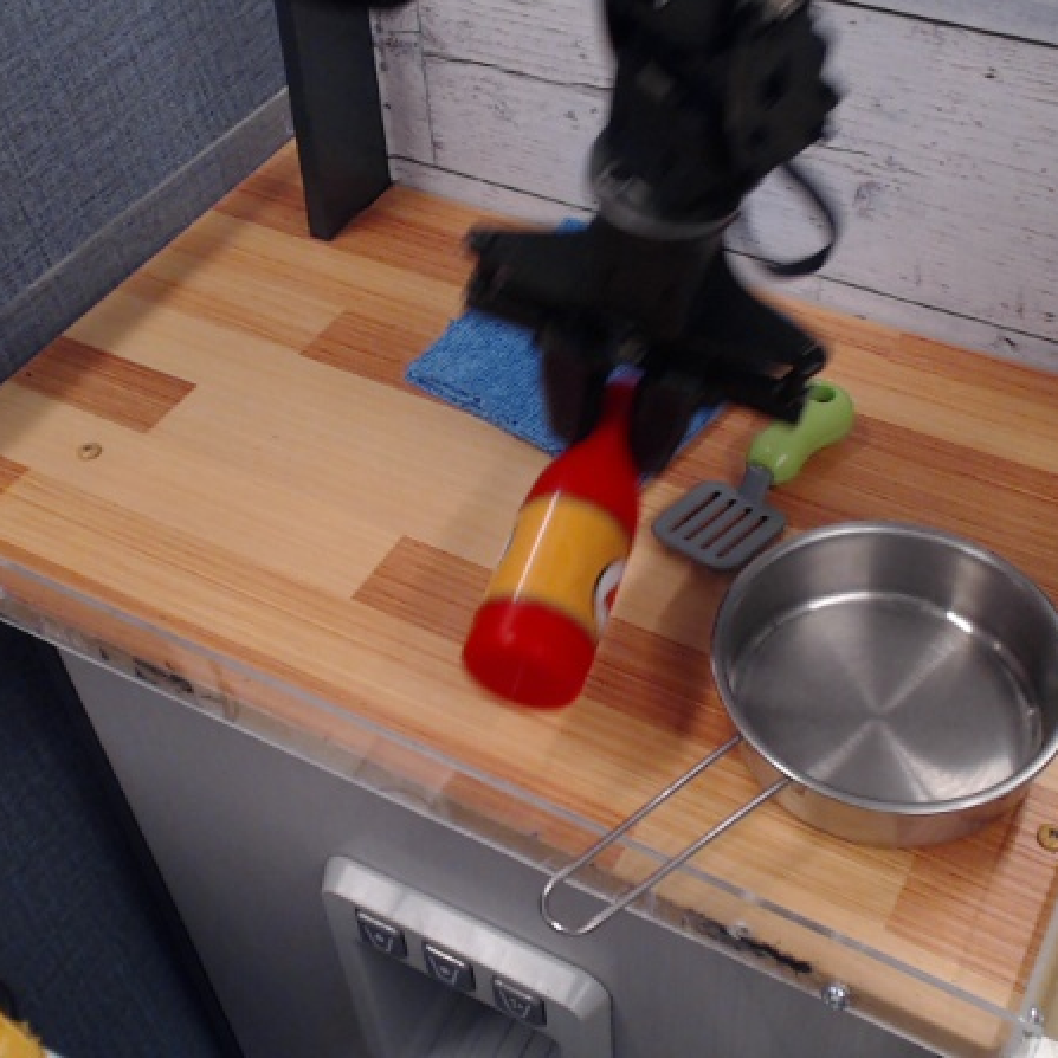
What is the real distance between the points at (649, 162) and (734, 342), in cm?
6.4
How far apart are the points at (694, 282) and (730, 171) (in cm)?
3.7
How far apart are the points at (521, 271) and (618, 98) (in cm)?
7.0
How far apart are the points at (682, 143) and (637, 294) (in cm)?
5.8
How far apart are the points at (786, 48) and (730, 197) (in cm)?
5.0
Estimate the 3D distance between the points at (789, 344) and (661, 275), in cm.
4.3
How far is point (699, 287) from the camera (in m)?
0.38
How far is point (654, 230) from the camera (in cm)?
34.6
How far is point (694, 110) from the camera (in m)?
0.32
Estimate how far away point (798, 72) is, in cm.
32.1
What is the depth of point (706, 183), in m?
0.34
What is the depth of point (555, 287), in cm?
39.1
